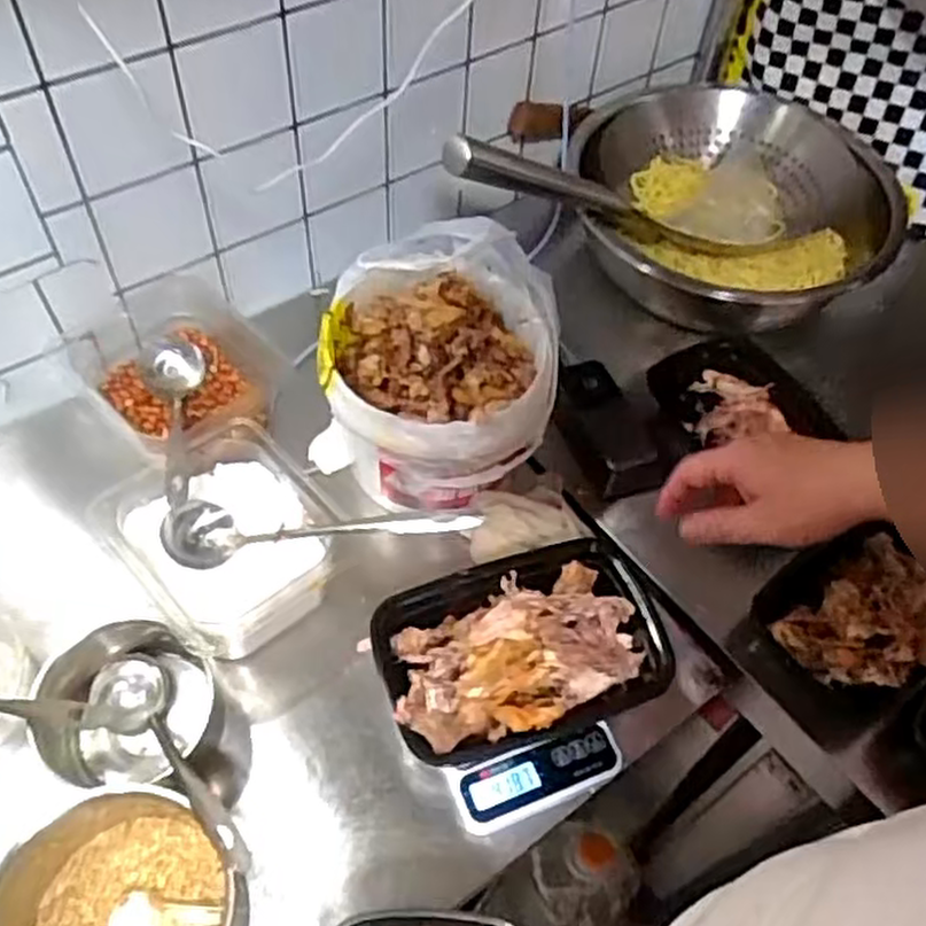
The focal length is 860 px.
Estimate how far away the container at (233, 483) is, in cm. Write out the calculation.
Opposite edges: (150, 467), (292, 626)
Actual size ≈ 17.7 cm
Apparent size = sqrt((292 - 150)^2 + (626 - 467)^2) = 213 px
Distance = focal length * actual size / apparent size = 860 * 17.7 / 213 = 71.5 cm
